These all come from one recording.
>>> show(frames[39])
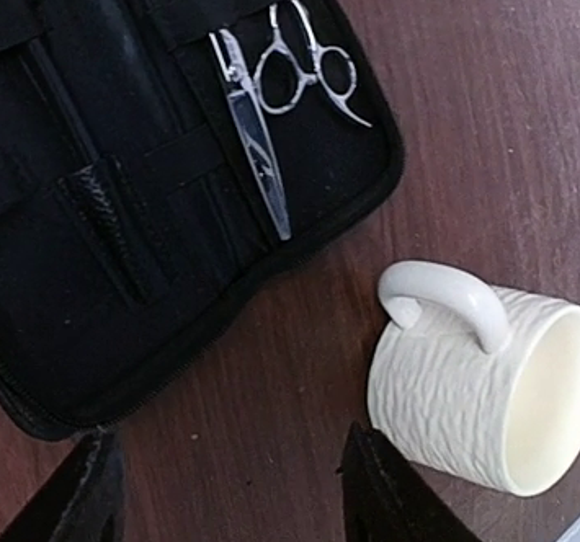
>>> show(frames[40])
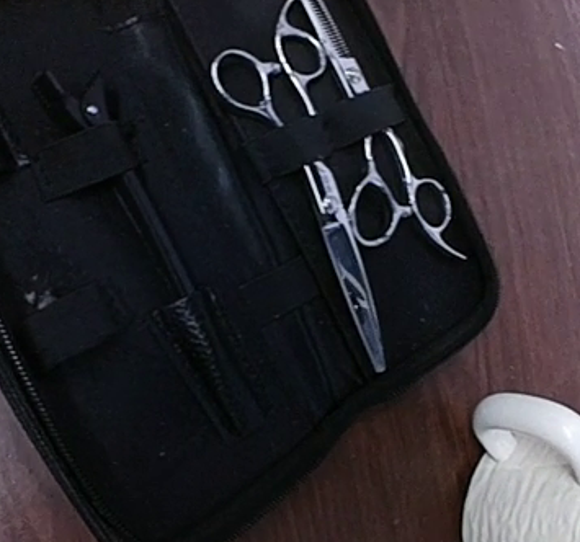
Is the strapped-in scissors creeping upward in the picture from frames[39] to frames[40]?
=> No.
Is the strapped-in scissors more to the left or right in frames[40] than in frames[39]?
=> Right.
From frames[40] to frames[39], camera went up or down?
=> Down.
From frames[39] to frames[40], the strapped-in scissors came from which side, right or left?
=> Left.
